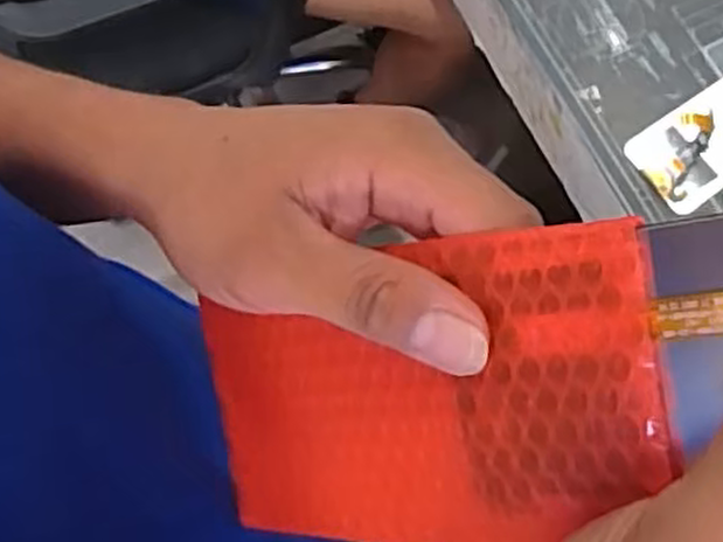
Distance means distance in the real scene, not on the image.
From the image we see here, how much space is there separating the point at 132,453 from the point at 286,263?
0.09 metres

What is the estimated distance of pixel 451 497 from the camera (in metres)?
0.25

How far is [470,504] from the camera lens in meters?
0.24

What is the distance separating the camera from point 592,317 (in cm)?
20.8

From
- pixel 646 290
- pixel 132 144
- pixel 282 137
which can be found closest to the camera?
pixel 646 290

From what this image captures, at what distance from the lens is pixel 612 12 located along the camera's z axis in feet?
2.32

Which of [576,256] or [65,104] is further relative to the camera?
[65,104]

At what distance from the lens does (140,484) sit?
28.0 cm

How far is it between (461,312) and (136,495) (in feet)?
0.39

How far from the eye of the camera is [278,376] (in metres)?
0.29

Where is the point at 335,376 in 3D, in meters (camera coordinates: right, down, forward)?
(-0.007, 0.032, 0.273)

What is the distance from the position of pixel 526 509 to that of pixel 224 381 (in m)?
0.12

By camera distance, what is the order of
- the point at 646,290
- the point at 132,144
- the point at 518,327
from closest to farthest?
the point at 646,290 → the point at 518,327 → the point at 132,144

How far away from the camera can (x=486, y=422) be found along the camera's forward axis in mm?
235

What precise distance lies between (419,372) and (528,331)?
3.9 cm

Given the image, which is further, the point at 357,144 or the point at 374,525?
the point at 374,525

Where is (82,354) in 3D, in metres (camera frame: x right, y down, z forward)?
(-0.082, 0.024, 0.273)

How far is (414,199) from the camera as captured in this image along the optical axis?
0.24 metres

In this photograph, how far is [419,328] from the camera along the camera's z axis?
0.752 feet

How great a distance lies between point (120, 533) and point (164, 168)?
0.11 m

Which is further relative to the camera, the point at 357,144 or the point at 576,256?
the point at 357,144

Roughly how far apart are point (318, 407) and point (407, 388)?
0.04m

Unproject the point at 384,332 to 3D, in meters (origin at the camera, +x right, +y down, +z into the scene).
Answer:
(0.007, 0.016, 0.231)
